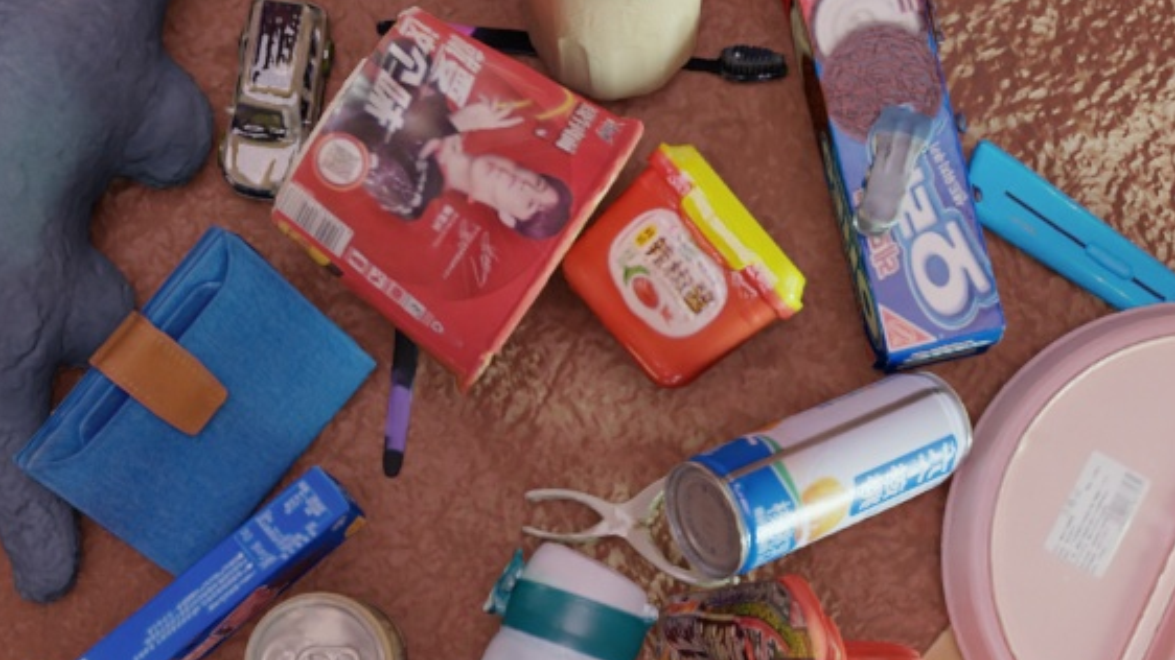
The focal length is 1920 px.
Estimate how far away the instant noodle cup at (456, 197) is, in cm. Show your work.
Edge pixels: (529, 66), (368, 304)
Real span: about 12.0 cm
Span in pixels = sqrt((529 - 368)^2 + (304 - 66)^2) = 287 px
Depth = focal length * real span / span in pixels = 1920 * 12.0 / 287 = 80.3 cm
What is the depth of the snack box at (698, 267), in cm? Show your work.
Edge pixels: (649, 155), (788, 318)
Real span: about 9.4 cm
Span in pixels = sqrt((788 - 649)^2 + (318 - 155)^2) = 214 px
Depth = focal length * real span / span in pixels = 1920 * 9.4 / 214 = 84.3 cm
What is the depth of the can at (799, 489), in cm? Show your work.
Edge pixels: (671, 537), (965, 406)
Real span: about 13.8 cm
Span in pixels = sqrt((965 - 671)^2 + (537 - 406)^2) = 322 px
Depth = focal length * real span / span in pixels = 1920 * 13.8 / 322 = 82.3 cm
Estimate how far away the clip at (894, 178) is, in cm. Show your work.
Edge pixels: (911, 106), (861, 233)
Real span: about 5.8 cm
Span in pixels = sqrt((911 - 861)^2 + (233 - 106)^2) = 136 px
Depth = focal length * real span / span in pixels = 1920 * 5.8 / 136 = 81.9 cm
